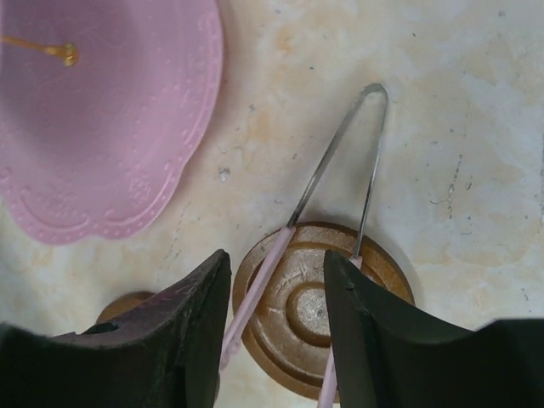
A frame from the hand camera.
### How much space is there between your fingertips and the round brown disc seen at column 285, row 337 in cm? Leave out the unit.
9.7

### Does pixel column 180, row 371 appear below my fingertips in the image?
yes

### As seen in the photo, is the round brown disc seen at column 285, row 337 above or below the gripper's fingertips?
below

